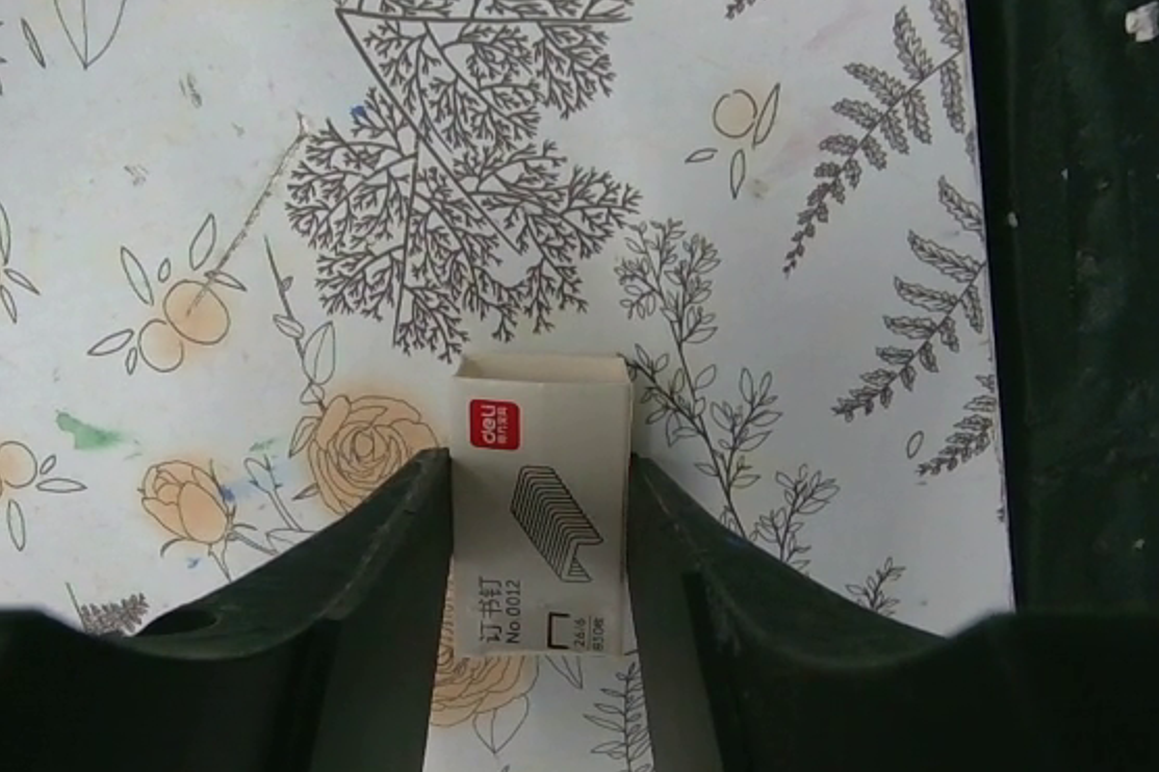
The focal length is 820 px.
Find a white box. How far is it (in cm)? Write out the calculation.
Position in the image: (546, 492)
Edges: (541, 356), (541, 650)
Size in pixels = 650 - 356 = 294 px
Actual size ≈ 5.3 cm
Depth = focal length × actual size / size in pixels = 820 × 5.3 / 294 = 14.8 cm
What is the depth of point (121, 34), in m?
0.14
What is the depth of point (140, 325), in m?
0.15
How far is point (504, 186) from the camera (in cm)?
14.1
